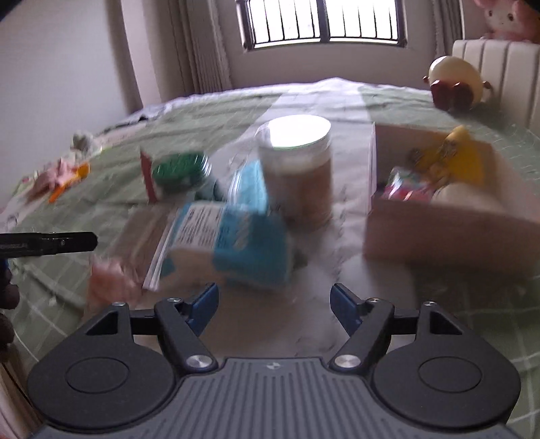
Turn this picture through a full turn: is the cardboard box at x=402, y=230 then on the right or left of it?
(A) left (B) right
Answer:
(B)
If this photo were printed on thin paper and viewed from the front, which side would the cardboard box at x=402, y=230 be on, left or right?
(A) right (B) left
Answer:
(A)
